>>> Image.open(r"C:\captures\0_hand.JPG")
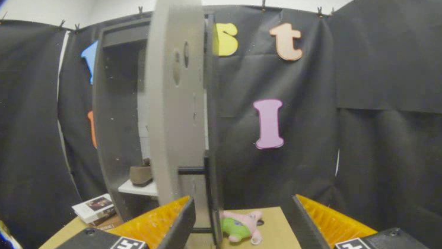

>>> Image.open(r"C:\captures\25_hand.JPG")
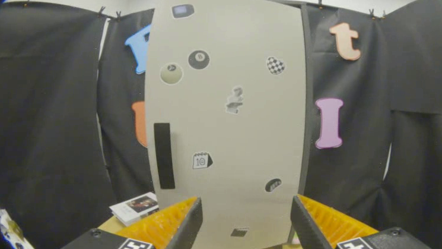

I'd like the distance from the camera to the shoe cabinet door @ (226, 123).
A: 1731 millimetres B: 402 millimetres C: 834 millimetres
B: 402 millimetres
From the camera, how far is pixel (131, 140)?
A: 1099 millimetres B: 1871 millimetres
A: 1099 millimetres
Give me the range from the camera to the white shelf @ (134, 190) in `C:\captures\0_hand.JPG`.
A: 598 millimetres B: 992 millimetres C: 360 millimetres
A: 598 millimetres
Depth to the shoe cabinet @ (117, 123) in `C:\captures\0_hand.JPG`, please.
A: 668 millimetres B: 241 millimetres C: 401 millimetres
A: 668 millimetres
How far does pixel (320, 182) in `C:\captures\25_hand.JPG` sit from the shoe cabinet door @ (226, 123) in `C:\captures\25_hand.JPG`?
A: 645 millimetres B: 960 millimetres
B: 960 millimetres
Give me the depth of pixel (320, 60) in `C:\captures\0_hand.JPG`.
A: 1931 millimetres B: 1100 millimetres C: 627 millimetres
B: 1100 millimetres
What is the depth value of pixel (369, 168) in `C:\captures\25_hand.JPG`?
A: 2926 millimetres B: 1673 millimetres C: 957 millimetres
C: 957 millimetres
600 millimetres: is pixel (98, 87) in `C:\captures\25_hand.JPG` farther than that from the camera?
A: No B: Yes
B: Yes
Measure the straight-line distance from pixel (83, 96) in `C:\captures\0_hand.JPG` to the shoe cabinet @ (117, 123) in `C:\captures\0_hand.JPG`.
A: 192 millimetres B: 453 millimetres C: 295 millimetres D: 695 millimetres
D: 695 millimetres
